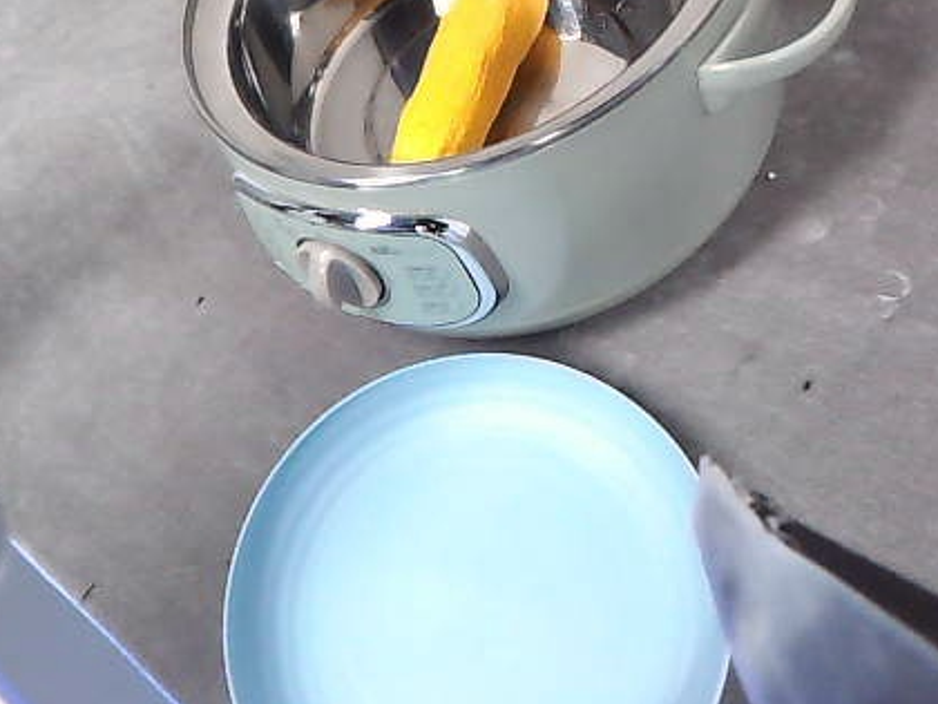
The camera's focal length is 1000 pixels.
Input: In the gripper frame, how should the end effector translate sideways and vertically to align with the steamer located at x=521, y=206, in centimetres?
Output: 5.8 cm to the right, 2.2 cm down.
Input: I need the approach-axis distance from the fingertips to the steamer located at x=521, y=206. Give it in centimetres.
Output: 23.3 cm.
